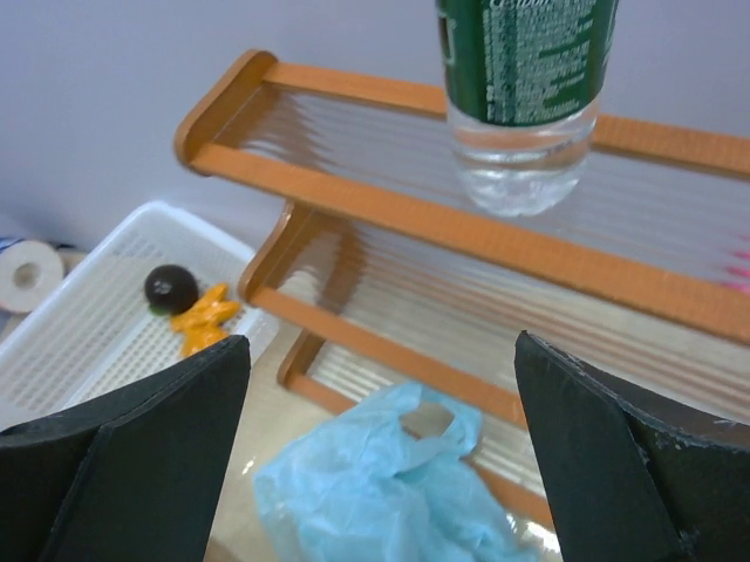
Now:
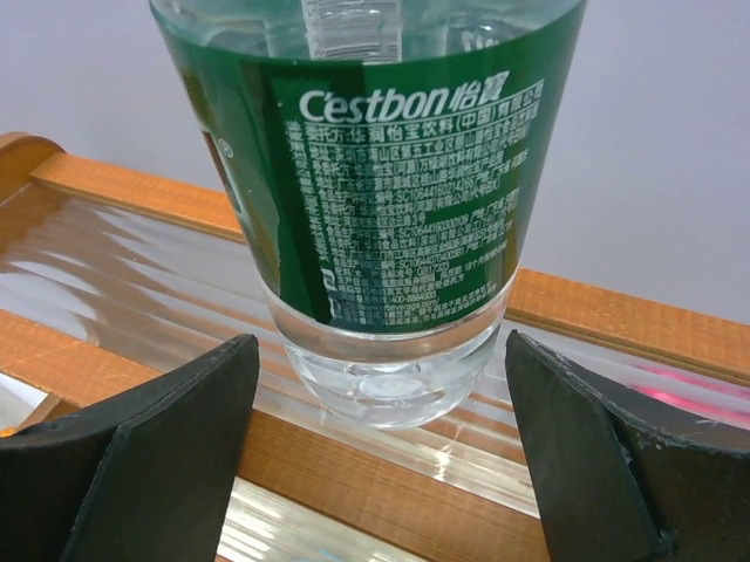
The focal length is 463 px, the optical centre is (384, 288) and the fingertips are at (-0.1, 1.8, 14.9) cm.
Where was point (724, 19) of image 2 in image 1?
out of view
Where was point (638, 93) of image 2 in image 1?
out of view
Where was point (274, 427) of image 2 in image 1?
[445, 210]
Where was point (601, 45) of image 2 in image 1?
out of view
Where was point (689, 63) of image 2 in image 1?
out of view
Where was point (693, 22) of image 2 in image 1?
out of view
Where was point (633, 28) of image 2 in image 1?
out of view
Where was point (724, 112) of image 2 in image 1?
out of view
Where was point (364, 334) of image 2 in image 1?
[504, 128]
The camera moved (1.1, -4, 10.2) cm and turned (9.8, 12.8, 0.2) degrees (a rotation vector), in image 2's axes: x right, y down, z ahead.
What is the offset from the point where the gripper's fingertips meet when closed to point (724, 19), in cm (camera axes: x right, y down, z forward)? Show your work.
Same point in image 1: out of view, so can't triangulate
Estimated depth ≈ 17.7 cm
Right of the camera ≈ 13.2 cm
Down from the camera ≈ -10.4 cm
Offset = (right, down, depth) - fingertips = (13.2, -10.4, 17.7) - (-0.1, 1.8, 14.9) = (13.3, -12.2, 2.8) cm
Between the fingers? no
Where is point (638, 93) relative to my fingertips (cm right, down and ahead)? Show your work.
Same point in image 1: out of view, so can't triangulate
Estimated depth ≈ 20.0 cm
Right of the camera ≈ 11.1 cm
Down from the camera ≈ -8.6 cm
Offset = (right, down, depth) - fingertips = (11.1, -8.6, 20.0) - (-0.1, 1.8, 14.9) = (11.2, -10.4, 5.1) cm
Between the fingers? no
